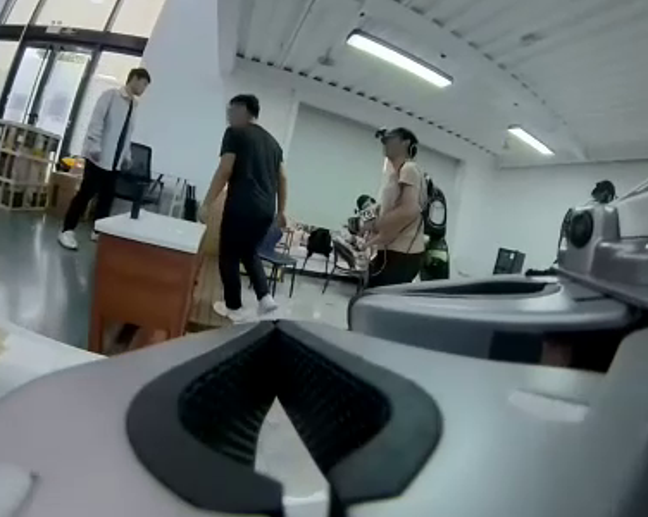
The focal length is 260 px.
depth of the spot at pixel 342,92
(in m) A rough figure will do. 3.5
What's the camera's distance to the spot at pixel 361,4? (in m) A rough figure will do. 1.5
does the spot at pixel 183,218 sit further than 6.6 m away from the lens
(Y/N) N
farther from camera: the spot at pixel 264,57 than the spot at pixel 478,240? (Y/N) N
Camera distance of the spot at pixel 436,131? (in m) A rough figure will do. 4.4
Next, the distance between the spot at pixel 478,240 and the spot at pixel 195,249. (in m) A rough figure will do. 5.8
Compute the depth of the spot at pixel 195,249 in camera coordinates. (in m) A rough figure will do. 0.9
